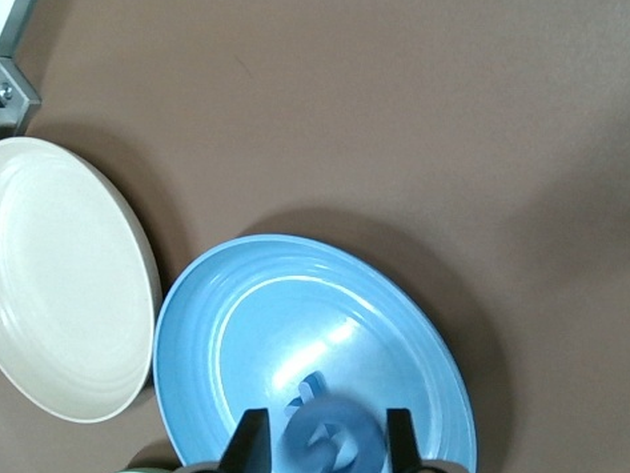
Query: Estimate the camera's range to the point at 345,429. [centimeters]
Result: 26.1 centimeters.
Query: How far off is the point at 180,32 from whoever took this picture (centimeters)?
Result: 29.2 centimeters.
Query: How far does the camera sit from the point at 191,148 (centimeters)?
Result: 30.5 centimeters.
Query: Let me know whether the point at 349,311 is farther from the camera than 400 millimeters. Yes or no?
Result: No.
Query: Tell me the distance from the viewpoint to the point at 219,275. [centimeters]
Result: 29.1 centimeters.
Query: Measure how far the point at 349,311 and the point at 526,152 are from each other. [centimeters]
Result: 11.6 centimeters.
